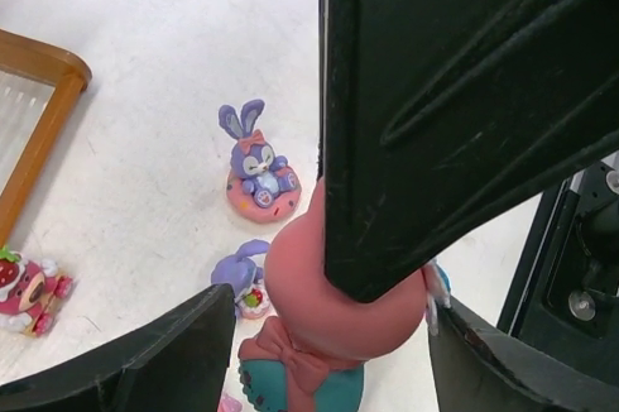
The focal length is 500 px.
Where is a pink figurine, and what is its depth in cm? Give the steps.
Location: (18, 291)
Endpoints: (10, 329), (29, 261)
Size in the image = sqrt((29 - 10)**2 + (329 - 261)**2) = 71 px
Physical size ~ 4.4 cm
Distance = focal length * physical size / size in the image = 500 * 4.4 / 71 = 31.0 cm
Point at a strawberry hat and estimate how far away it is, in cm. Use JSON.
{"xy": [1, 268], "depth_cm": 28.8}
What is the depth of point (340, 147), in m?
0.082
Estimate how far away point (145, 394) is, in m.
0.086
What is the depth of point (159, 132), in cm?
42.1
